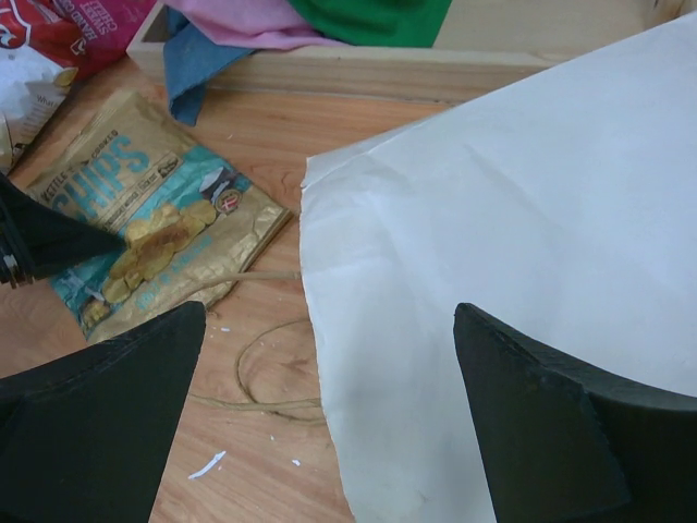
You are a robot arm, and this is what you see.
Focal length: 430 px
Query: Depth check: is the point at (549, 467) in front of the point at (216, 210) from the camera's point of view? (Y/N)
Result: Y
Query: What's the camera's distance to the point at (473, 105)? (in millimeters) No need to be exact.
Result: 276
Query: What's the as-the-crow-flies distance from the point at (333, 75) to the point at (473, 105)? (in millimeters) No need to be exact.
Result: 192
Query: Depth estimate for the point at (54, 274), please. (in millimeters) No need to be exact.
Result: 391
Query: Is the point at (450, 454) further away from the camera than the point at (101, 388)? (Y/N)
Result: Y
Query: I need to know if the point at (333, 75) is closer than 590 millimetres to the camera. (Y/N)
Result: Y
